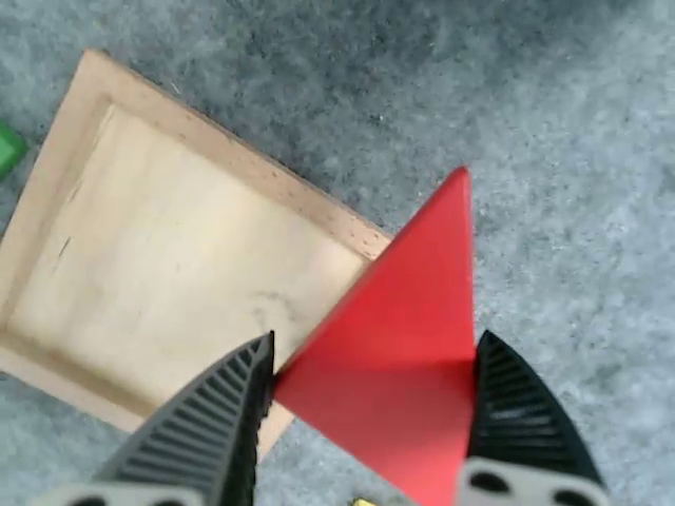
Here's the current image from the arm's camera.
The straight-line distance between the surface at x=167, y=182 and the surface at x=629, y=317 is 19.0 centimeters.
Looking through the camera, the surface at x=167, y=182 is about 16.4 centimeters away.
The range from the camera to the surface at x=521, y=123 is 16.6 centimeters.
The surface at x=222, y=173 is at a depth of 16.4 centimeters.
